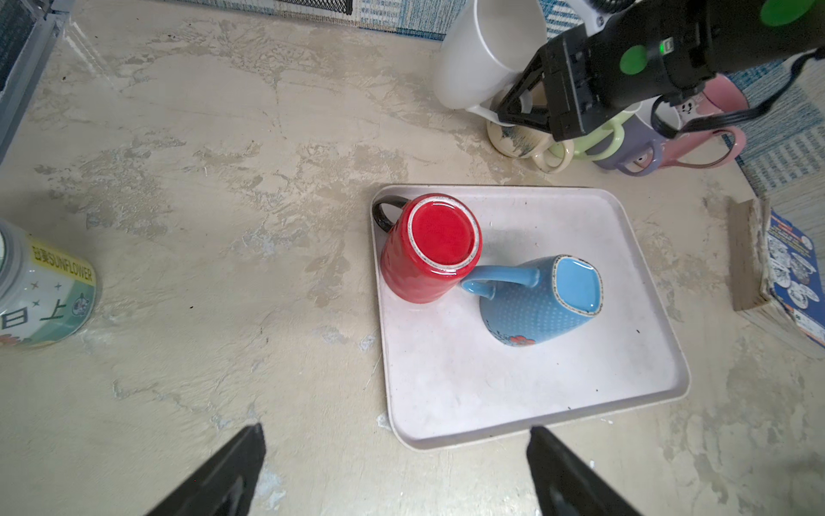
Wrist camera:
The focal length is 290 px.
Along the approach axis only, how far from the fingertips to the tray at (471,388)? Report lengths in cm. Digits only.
14.4
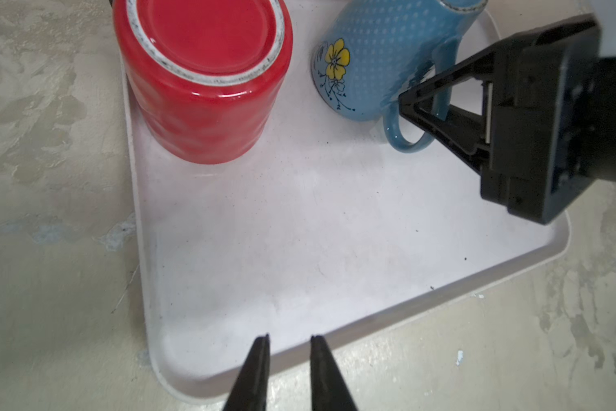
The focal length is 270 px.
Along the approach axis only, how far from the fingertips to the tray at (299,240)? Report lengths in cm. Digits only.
8.9
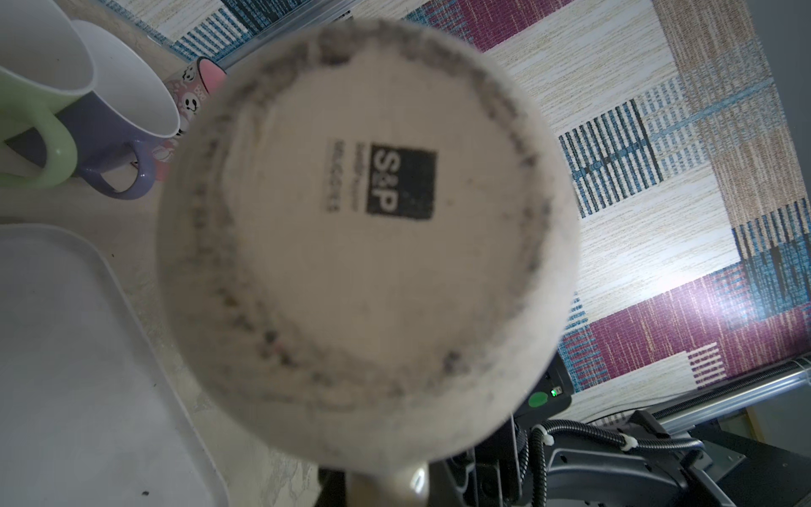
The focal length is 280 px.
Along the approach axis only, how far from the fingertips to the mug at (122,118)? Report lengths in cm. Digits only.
16.8
